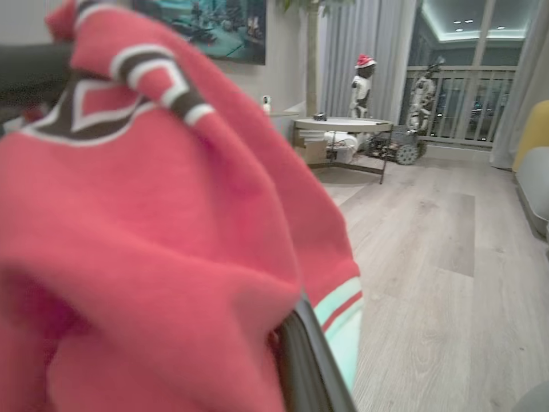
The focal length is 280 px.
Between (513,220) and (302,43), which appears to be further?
(302,43)

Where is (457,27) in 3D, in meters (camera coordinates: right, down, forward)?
(1.976, -1.936, 3.126)

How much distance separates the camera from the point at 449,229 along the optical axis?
154.9 cm

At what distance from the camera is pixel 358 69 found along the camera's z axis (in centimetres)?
320.4

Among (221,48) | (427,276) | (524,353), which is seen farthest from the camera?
(221,48)

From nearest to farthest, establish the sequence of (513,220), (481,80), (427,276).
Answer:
(427,276), (513,220), (481,80)

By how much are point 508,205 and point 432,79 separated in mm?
1630

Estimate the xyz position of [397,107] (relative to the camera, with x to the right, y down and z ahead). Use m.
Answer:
(1.444, -1.149, 3.416)

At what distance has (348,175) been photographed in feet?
8.215

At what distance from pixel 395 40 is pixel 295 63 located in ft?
4.054

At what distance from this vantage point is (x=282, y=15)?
2596 mm

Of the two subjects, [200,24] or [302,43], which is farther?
[302,43]

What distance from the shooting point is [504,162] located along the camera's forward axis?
296.1cm

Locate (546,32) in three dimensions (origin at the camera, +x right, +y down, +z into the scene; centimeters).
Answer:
(244.9, -156.3, 256.5)

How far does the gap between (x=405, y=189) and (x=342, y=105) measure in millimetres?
1726

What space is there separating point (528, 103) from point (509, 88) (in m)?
0.408

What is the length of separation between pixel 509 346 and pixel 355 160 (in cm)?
245.5

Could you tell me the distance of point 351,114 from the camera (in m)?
3.333

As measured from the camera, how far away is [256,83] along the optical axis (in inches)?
99.47

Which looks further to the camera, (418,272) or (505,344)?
(418,272)

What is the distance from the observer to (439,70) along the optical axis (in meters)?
2.989

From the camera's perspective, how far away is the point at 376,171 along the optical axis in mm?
2375

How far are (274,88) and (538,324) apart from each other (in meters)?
2.497
